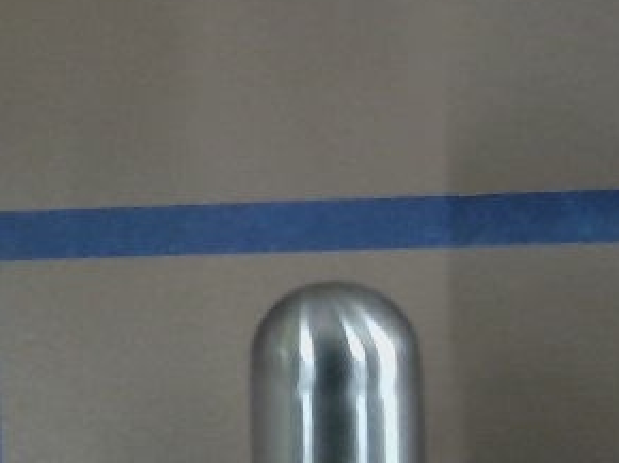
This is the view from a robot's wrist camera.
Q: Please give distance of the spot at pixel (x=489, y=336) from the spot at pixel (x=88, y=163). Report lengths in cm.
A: ~8.4 cm
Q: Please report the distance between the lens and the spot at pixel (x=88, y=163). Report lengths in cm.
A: Maybe 19.4 cm.
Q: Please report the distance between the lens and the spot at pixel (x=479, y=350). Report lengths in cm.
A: It's roughly 18.9 cm from the lens.
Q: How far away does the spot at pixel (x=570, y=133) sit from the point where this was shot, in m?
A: Looks like 0.186 m.
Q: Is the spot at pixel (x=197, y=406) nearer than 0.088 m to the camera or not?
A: No
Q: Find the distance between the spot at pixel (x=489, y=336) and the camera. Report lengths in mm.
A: 189 mm.
